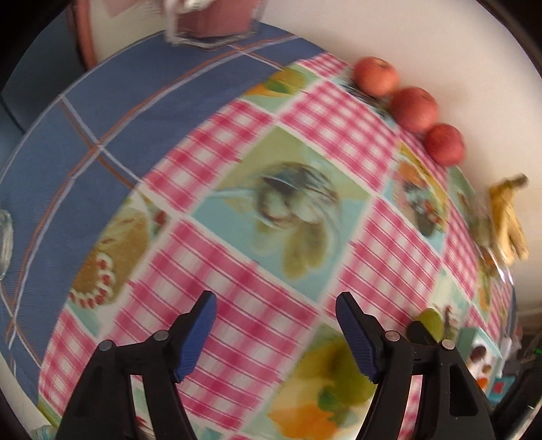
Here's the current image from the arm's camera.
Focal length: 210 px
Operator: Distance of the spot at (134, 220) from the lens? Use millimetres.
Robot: ~127 millimetres
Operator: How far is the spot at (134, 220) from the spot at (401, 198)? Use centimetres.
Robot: ~25 centimetres
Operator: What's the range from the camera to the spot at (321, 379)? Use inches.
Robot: ~5 inches
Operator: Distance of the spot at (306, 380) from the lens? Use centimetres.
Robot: ~13 centimetres
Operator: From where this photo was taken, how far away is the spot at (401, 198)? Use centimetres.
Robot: ~19 centimetres
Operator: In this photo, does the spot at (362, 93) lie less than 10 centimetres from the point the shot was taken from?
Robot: No
